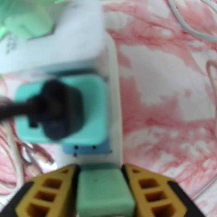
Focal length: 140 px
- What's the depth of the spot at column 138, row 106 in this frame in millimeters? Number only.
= 125
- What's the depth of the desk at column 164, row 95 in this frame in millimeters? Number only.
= 124
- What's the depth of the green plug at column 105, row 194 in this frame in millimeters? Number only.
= 52
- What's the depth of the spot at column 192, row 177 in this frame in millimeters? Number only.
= 128
